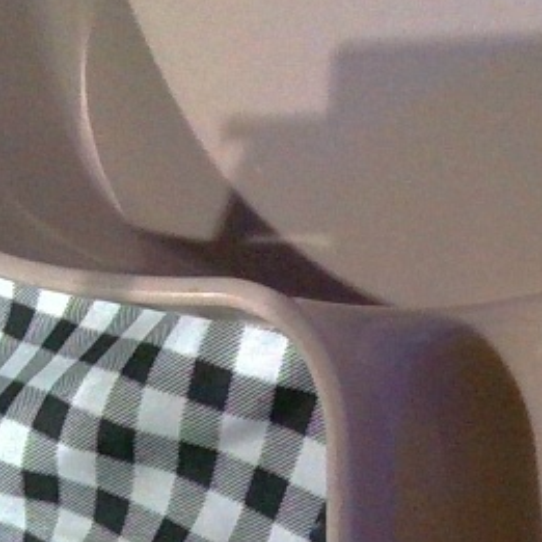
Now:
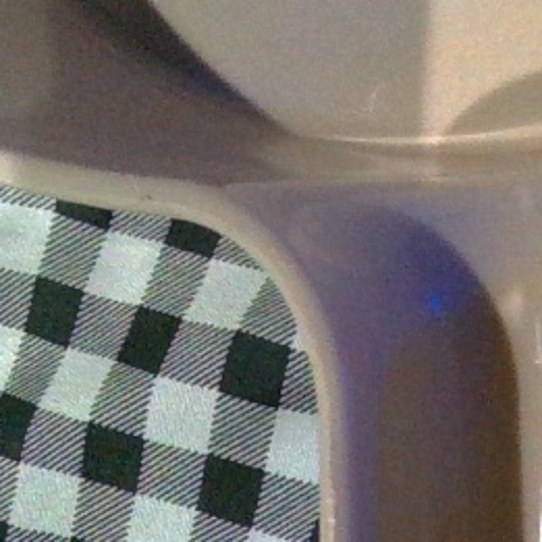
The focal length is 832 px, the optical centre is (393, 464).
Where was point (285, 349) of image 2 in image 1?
out of view
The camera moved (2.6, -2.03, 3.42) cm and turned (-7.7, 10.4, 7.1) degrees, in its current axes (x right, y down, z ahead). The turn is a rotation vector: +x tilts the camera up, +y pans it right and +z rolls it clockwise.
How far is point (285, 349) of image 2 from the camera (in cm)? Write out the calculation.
Match in image 1: out of view, so can't triangulate
Depth by eye ≈ 13.1 cm
